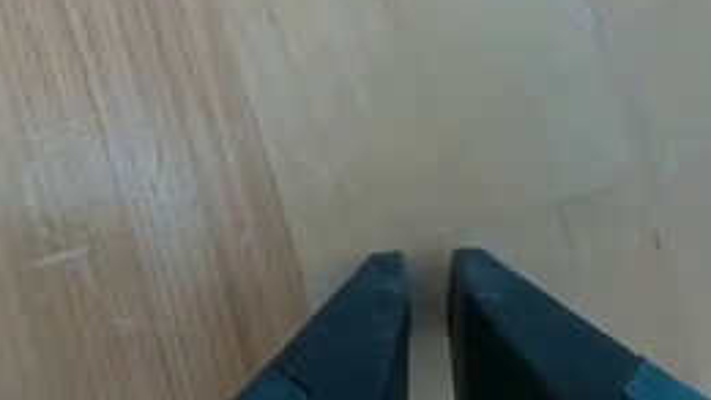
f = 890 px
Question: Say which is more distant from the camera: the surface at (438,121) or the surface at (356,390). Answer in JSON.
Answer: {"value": "surface at (438,121)"}

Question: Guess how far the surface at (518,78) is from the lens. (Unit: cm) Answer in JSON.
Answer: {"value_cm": 10.5}

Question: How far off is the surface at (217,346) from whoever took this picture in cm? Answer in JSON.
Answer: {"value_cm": 10.7}

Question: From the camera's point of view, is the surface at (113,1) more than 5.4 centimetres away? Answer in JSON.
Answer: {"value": true}

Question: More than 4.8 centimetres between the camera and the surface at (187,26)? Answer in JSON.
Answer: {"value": true}

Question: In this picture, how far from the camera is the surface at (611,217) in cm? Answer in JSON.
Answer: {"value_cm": 10.7}

